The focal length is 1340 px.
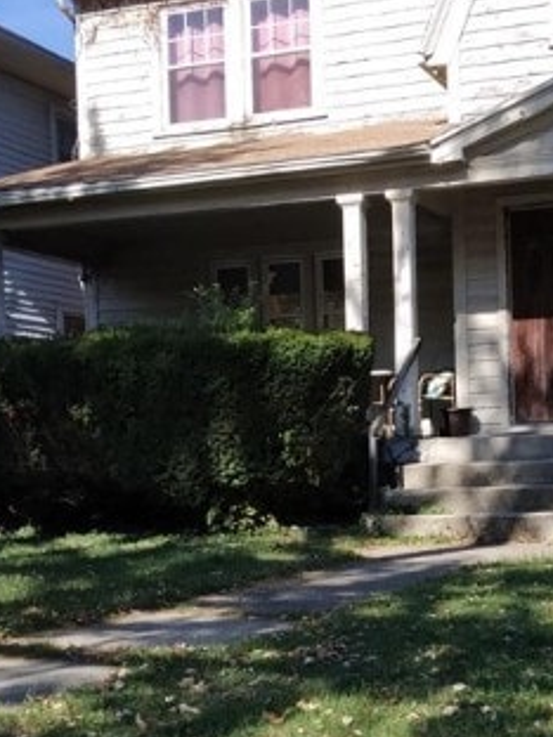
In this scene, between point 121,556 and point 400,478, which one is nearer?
point 121,556

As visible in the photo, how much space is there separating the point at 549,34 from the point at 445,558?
282 inches

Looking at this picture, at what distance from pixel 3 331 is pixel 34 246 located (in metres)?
2.02

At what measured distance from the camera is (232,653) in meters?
5.60

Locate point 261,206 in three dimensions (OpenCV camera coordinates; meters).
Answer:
(-0.15, -1.73, 14.94)

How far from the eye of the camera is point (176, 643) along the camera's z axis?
6.03 m

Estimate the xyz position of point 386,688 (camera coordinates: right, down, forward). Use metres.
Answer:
(0.38, 1.13, 4.64)

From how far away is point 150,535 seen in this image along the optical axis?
10.9 metres

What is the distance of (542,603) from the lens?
6.44 m

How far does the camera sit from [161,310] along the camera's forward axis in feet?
58.6

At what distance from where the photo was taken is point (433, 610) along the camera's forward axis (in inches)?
255

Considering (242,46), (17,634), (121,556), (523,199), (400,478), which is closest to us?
(17,634)

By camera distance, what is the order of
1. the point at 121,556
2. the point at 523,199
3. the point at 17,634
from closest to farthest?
the point at 17,634
the point at 121,556
the point at 523,199

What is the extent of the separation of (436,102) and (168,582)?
936cm

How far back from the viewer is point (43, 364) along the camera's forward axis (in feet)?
36.7

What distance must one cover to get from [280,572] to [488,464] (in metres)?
3.73

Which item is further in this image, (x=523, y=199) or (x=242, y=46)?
(x=242, y=46)

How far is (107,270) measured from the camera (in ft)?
59.4

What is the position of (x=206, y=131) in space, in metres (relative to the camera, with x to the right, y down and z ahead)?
(-0.82, -2.87, 17.07)

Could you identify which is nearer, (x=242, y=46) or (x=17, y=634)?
(x=17, y=634)

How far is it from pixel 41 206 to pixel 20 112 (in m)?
6.55

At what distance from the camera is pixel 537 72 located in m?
14.3

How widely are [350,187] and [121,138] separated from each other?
4.50m
